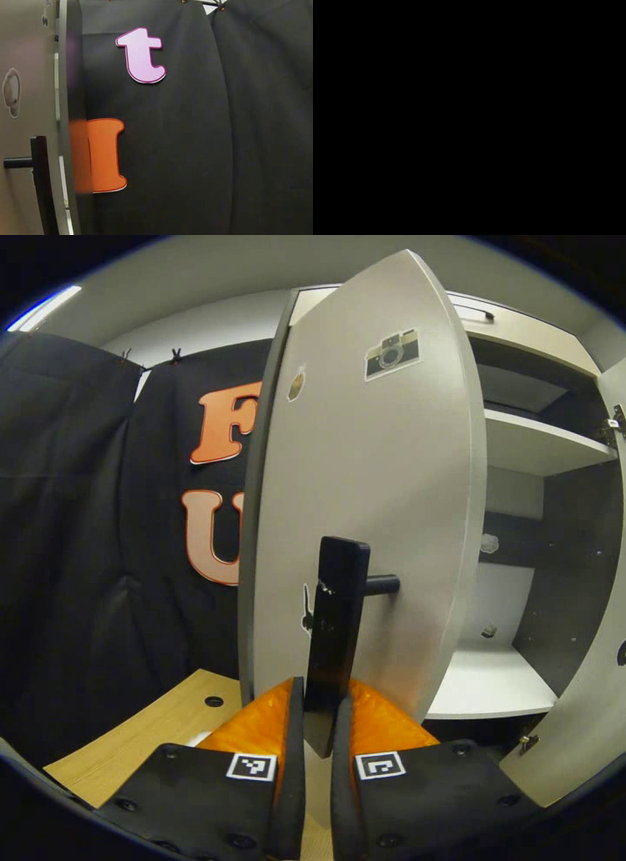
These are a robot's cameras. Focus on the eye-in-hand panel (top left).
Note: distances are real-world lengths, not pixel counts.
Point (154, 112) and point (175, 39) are 39 cm apart.
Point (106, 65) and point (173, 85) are 26 cm apart.
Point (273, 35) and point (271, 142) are 47 cm apart.
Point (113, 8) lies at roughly 87 cm from the camera.
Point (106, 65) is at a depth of 77 cm.
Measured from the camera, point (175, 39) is 91 cm away.
